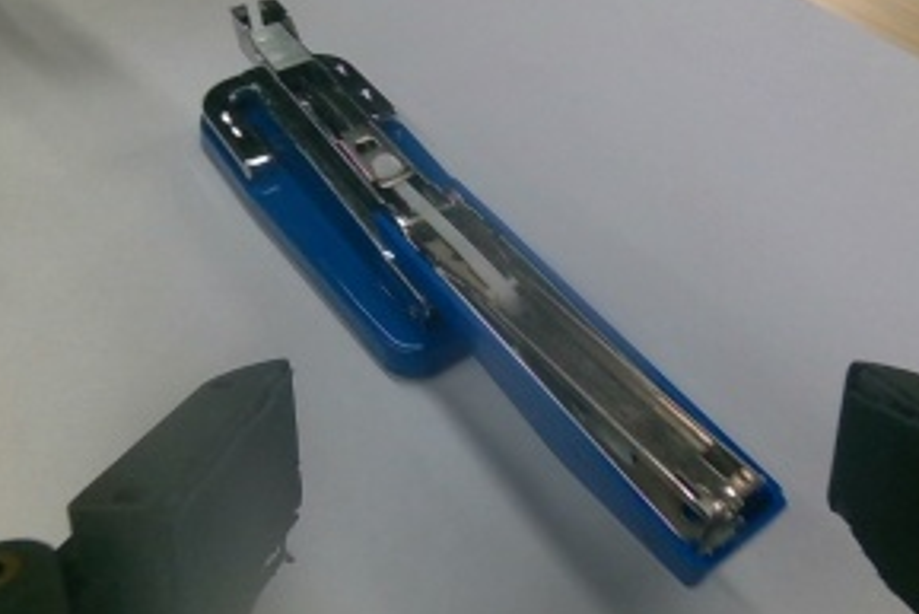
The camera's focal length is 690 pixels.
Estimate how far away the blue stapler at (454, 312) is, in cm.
17.7
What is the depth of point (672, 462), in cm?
12.8
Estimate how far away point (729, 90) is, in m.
0.267
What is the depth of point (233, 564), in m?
0.073
